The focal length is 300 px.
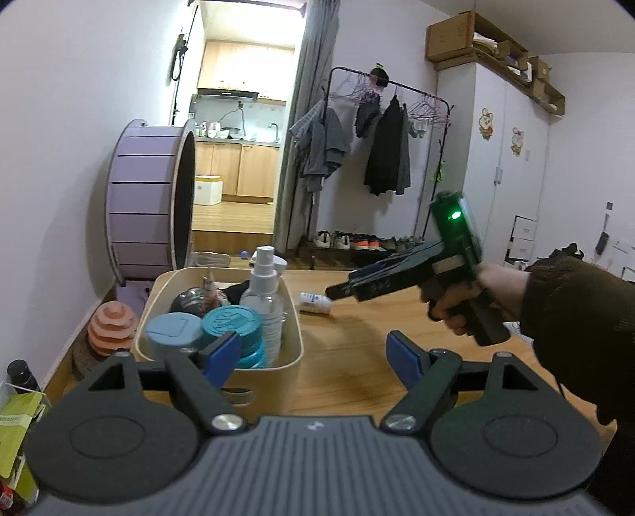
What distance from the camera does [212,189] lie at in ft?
10.06

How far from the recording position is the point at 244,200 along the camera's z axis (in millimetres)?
3544

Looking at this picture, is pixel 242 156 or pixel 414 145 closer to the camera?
pixel 414 145

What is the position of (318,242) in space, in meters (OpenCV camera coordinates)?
(0.029, -0.165, 2.076)

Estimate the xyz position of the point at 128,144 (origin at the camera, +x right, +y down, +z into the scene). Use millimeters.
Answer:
(-722, -471, 915)

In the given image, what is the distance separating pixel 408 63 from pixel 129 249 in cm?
248.3

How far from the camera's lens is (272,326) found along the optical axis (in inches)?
9.64

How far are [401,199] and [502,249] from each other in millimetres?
1068

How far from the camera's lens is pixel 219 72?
10.080 feet

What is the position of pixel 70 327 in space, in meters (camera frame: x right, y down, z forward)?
(-0.894, 0.225, 0.795)

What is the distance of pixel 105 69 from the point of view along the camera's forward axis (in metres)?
0.75

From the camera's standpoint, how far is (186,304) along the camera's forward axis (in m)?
0.28

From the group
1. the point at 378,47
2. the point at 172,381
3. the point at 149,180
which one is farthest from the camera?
the point at 378,47

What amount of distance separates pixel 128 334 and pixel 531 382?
1093 mm

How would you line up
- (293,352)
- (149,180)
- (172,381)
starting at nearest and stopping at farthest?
(172,381) → (293,352) → (149,180)

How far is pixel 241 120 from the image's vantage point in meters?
3.61

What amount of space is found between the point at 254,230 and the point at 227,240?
23.6 centimetres

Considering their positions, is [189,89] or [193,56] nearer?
[193,56]

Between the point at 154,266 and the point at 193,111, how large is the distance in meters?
2.96

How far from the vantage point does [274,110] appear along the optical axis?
142.85 inches

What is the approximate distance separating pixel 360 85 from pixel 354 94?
9.1cm

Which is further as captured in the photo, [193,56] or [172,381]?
[193,56]

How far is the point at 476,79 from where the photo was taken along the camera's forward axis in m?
1.70
